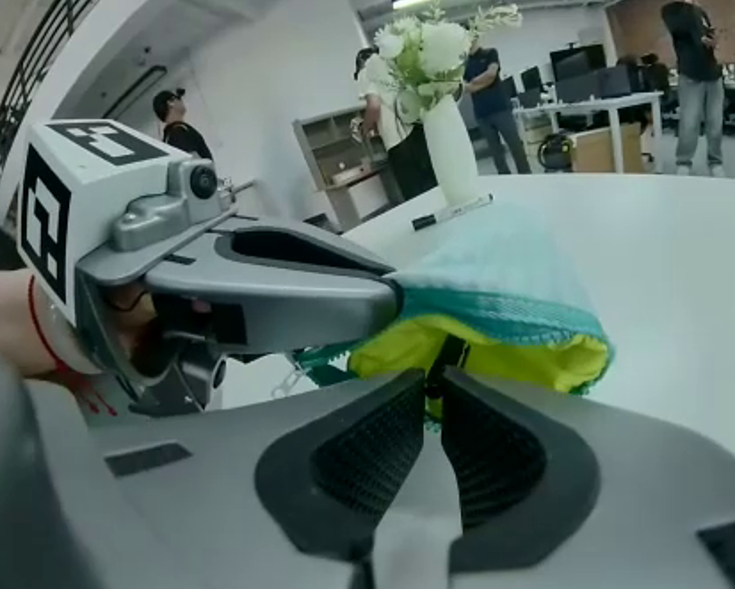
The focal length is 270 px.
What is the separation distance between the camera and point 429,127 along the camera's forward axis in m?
0.36

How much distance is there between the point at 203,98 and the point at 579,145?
398.3cm

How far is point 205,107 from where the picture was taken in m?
2.58

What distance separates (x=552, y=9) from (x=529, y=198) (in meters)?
5.68

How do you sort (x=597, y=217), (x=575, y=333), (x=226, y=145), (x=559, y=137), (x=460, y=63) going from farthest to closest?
(x=226, y=145) → (x=559, y=137) → (x=460, y=63) → (x=597, y=217) → (x=575, y=333)

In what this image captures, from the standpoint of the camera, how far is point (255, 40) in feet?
6.93

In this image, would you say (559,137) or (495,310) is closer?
(495,310)

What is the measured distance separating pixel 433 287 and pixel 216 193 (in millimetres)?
126

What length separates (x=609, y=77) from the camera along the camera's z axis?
115.5 cm

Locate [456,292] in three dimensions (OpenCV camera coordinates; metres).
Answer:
(0.035, 0.000, 0.103)

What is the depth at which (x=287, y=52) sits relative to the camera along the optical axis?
2159 mm

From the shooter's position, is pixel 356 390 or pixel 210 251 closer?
pixel 356 390

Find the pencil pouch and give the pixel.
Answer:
(502, 276)

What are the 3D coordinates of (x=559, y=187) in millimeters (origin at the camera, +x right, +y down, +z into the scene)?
(306, -165, 337)

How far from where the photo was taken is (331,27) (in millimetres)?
1966

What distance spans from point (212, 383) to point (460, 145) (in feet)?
1.39

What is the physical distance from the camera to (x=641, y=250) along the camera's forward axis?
0.546 feet

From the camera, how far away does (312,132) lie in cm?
198.2
